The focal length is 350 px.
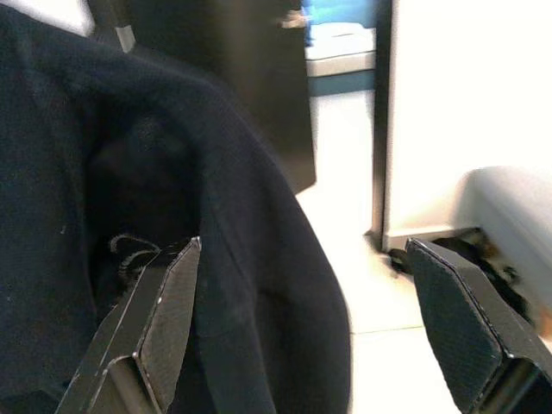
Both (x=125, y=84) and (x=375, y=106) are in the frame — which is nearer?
(x=125, y=84)

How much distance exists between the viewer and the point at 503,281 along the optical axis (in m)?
0.915

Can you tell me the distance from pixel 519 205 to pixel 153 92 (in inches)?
36.89

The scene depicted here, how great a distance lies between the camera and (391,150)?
1.016 m

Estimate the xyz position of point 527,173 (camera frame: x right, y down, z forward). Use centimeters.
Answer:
(63.0, -6.3, 87.1)

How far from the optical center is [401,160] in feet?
3.366

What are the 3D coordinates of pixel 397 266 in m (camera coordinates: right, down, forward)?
(0.373, 0.205, 1.071)

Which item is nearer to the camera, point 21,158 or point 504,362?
point 504,362

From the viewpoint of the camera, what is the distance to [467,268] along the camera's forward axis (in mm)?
86

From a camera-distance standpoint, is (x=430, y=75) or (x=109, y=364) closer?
(x=109, y=364)

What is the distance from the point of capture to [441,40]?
35.20 inches

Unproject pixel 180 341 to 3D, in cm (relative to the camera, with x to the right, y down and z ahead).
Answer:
(-2.3, 3.5, 8.6)

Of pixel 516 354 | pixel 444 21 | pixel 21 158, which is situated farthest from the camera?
pixel 444 21

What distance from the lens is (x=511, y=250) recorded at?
0.840 meters

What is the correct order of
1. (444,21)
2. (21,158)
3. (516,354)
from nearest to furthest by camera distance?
(516,354) < (21,158) < (444,21)

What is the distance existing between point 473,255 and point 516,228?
0.732ft

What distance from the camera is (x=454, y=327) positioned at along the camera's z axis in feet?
0.273

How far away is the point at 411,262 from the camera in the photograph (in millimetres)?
110

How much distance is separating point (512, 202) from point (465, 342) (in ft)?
2.982

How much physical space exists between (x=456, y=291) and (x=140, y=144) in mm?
102

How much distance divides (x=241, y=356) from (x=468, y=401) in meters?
0.075

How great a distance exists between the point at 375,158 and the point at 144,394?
1.044 metres

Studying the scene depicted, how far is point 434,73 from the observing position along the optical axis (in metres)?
0.927
